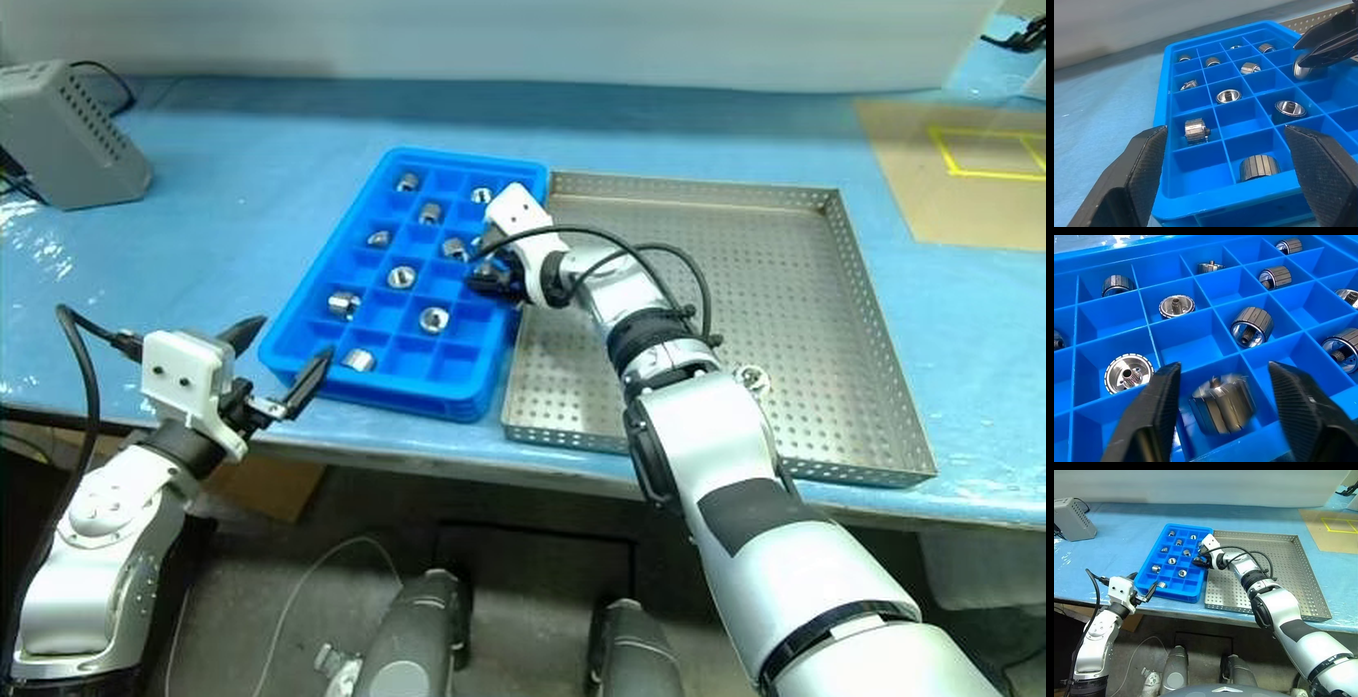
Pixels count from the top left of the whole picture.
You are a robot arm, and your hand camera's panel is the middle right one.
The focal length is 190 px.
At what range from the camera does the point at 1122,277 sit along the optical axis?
187 mm

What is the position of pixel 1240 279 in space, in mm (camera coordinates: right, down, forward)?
(39, -75, 200)

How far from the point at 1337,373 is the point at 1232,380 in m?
0.075

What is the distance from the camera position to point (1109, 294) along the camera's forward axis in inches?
7.14

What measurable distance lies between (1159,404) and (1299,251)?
0.834 ft

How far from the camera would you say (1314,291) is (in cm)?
18.3

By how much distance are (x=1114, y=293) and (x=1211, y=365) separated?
0.127 m

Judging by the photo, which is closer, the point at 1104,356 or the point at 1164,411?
the point at 1164,411

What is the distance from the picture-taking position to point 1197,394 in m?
0.108

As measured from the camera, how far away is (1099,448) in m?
0.119

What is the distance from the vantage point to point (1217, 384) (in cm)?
10.8

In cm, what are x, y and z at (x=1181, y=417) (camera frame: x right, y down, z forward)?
(-1.6, 4.8, 13.1)

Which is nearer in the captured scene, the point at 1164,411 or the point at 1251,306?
the point at 1164,411

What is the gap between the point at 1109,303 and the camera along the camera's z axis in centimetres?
16.8

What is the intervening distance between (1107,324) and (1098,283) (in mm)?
49

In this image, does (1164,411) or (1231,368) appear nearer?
(1164,411)

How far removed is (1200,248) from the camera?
211mm
